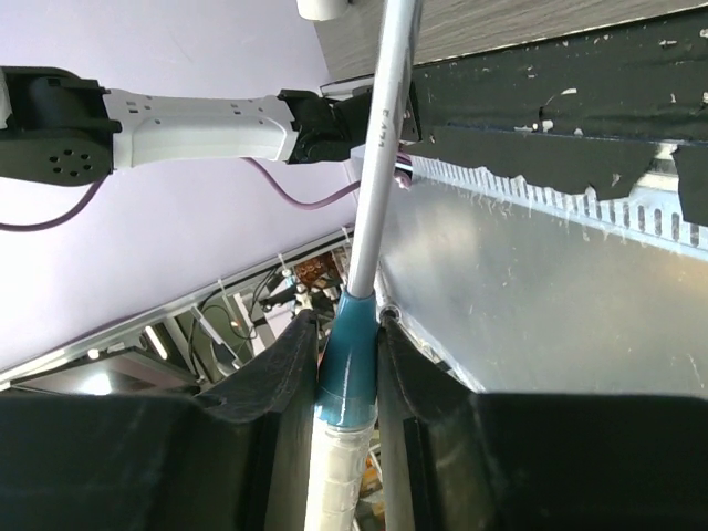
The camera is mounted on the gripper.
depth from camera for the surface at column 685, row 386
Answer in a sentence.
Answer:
Seen from the camera, the surface at column 685, row 386 lies at a depth of 29.2 centimeters.
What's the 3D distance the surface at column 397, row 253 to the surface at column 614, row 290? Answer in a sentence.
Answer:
Between the surface at column 397, row 253 and the surface at column 614, row 290, the distance is 50.1 centimeters.
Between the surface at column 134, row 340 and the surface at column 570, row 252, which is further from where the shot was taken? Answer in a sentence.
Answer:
Comparing the surface at column 134, row 340 and the surface at column 570, row 252, the more distant object is the surface at column 134, row 340.
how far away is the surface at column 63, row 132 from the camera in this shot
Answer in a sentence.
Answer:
The surface at column 63, row 132 has a depth from the camera of 35.9 centimeters.
